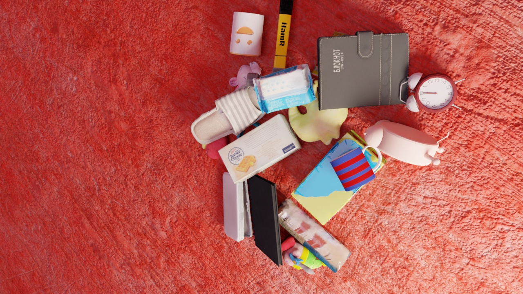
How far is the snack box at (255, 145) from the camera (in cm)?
102.4
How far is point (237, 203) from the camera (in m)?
1.102
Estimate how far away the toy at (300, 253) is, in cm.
104.3
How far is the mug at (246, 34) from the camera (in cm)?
98.5
